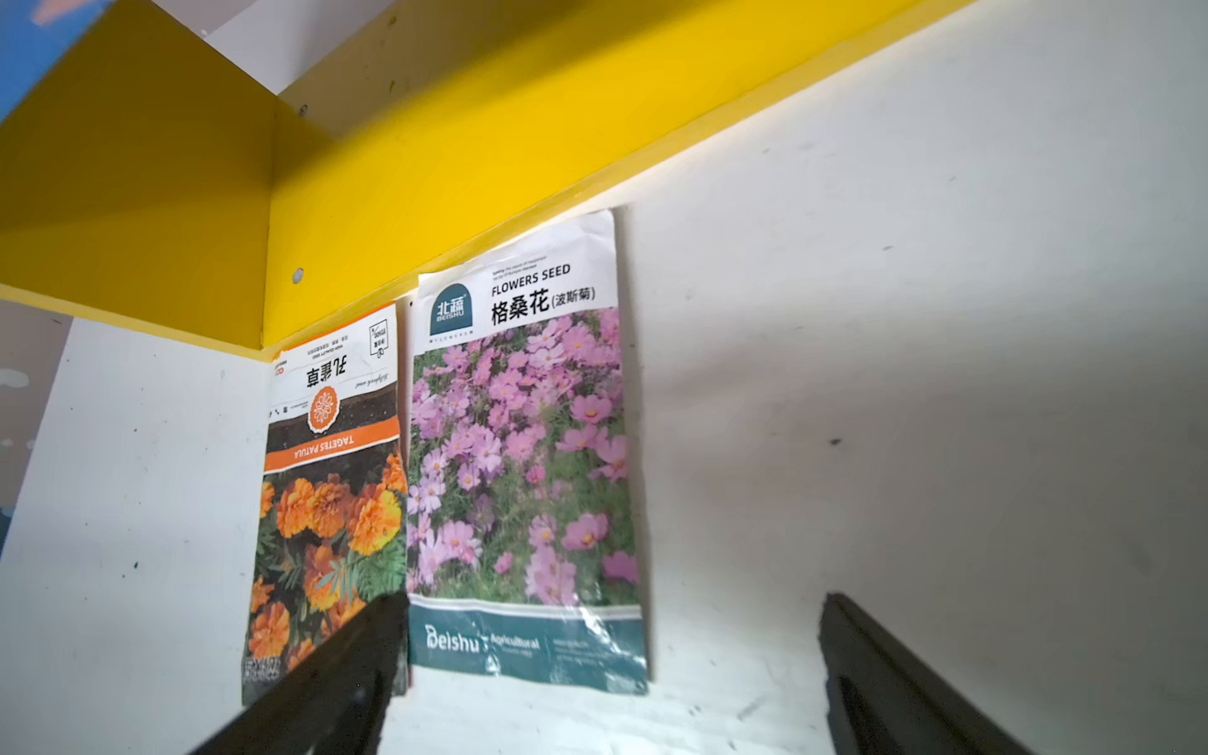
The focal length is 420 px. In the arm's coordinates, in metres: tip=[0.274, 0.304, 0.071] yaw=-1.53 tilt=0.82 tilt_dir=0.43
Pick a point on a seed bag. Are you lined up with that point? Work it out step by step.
Seed bag: at (522, 554)
Spot straight below the gripper: (675, 574)
Error right in the picture ≈ -0.058 m
Error up in the picture ≈ 0.004 m
Picture right, in the arm's axes = (cos(yaw), sin(yaw)) = (cos(-1.53), sin(-1.53)) = (0.041, -0.999)
Picture up, in the arm's axes = (-sin(yaw), cos(yaw)) = (0.999, 0.041)
Move = error right × picture right + error up × picture up = -0.058 × (0.041, -0.999) + 0.004 × (0.999, 0.041) = (0.002, 0.058) m
New position = tip + move = (0.274, 0.304) + (0.002, 0.058) = (0.276, 0.362) m
Length of the move = √(0.002² + 0.058²) = 0.058 m
Lined up (within 0.02 m)? 0.058 ≥ 0.02, so no
